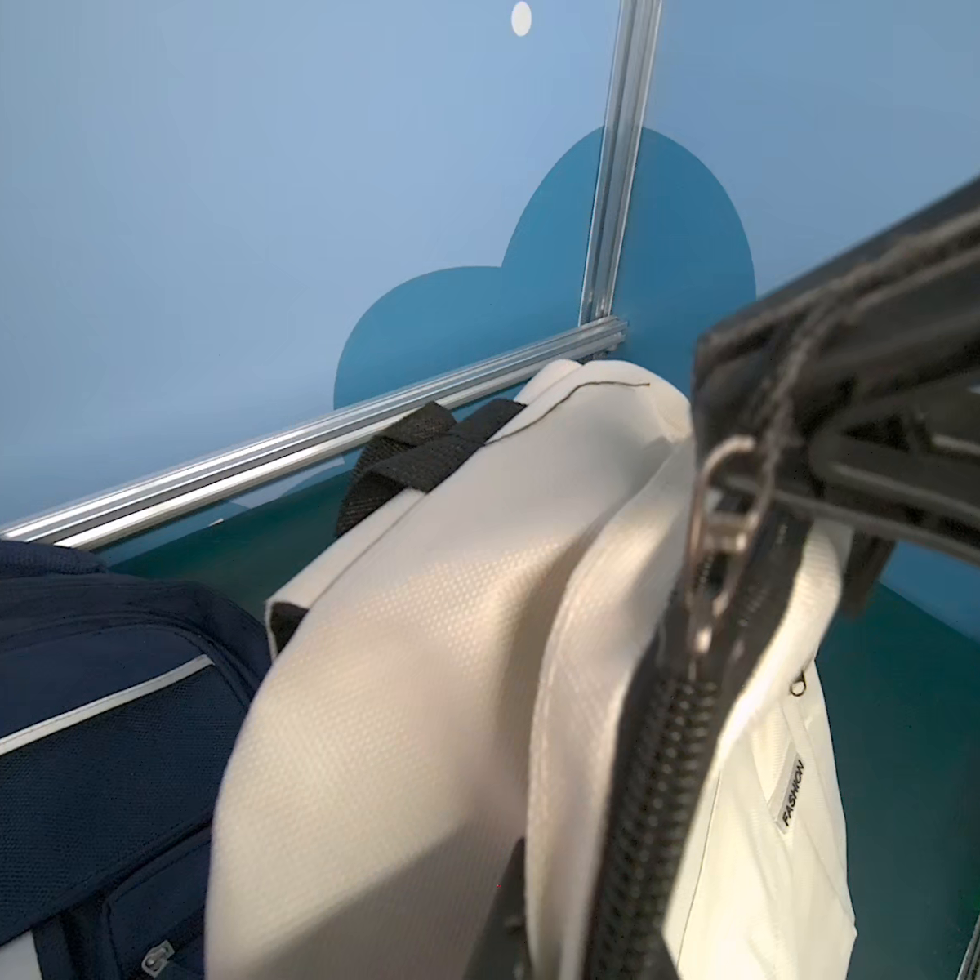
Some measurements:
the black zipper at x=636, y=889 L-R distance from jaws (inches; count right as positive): 0.3
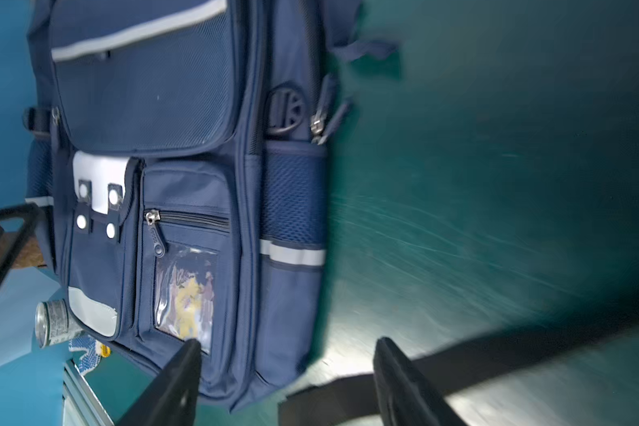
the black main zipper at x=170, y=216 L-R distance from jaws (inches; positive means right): -3.9
